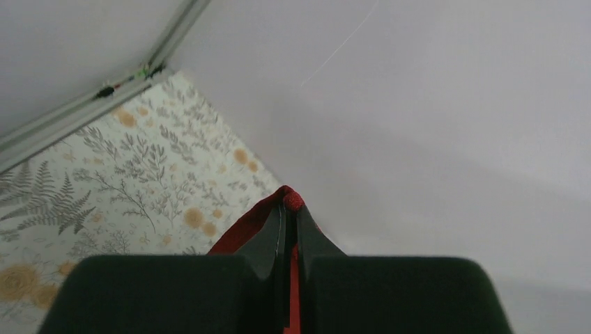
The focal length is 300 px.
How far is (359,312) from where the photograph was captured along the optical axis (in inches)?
1.21

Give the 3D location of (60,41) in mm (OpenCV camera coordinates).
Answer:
(-281, -154, 353)

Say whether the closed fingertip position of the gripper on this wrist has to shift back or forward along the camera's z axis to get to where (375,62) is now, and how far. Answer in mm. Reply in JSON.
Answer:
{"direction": "forward", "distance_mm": 360}

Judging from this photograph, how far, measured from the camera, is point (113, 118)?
1.765ft

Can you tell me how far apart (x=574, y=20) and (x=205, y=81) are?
0.64 metres

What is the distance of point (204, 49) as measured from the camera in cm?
61.7

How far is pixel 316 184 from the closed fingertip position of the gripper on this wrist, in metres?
0.60

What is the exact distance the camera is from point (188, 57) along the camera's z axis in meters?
0.65

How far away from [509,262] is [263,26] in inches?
29.25

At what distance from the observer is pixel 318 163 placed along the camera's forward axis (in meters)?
0.70

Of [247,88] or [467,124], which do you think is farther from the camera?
[247,88]

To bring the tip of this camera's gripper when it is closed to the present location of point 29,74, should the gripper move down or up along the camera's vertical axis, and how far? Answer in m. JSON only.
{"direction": "up", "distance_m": 0.137}

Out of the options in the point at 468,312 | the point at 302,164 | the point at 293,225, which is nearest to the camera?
the point at 468,312

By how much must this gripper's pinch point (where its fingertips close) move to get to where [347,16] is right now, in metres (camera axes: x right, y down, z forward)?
(0.083, -0.267, 0.330)

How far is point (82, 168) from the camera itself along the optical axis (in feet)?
1.56

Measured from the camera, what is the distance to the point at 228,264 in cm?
3.5

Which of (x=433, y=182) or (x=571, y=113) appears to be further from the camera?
(x=433, y=182)

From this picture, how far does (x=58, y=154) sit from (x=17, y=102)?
0.09 metres

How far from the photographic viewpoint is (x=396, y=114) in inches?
21.87

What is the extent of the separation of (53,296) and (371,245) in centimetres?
68.4

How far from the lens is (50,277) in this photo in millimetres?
406

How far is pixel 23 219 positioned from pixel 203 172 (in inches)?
11.62

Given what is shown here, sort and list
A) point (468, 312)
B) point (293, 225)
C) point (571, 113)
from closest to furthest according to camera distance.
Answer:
1. point (468, 312)
2. point (293, 225)
3. point (571, 113)

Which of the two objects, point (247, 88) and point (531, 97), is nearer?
point (531, 97)

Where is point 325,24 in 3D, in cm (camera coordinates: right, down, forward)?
(4.8, -24.5, 49.8)

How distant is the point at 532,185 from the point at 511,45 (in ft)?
0.89

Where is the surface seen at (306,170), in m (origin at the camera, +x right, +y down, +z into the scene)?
(0.024, 0.000, 0.730)
